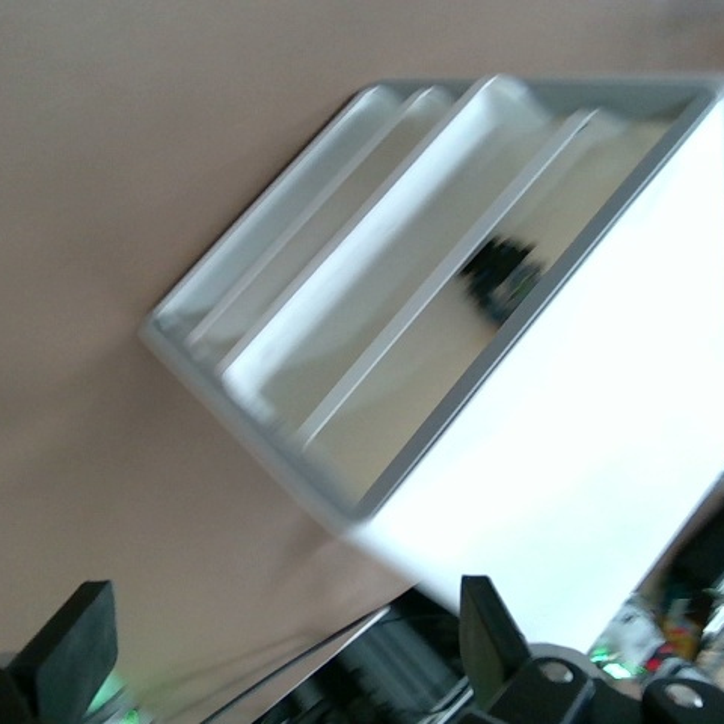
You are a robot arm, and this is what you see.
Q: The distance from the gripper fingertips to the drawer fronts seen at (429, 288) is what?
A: 194 millimeters
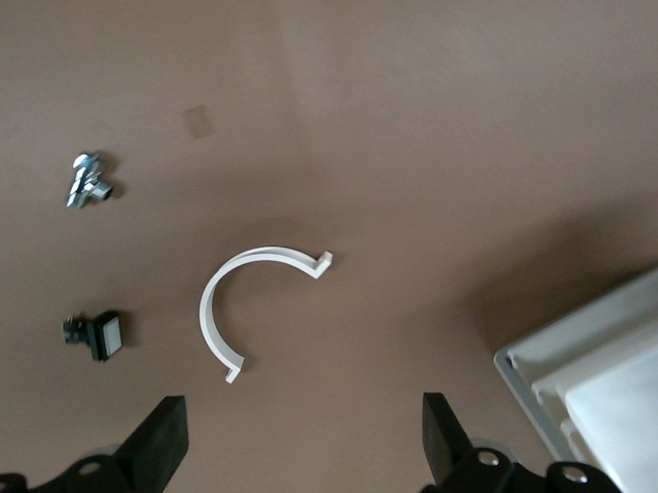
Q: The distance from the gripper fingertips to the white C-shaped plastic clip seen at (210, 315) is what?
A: 323 millimeters
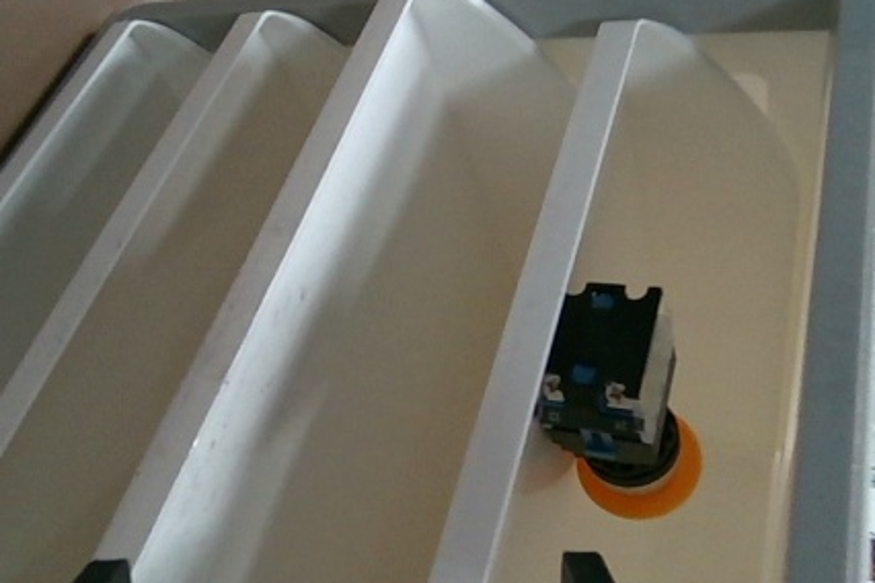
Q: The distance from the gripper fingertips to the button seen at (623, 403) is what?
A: 76 millimeters
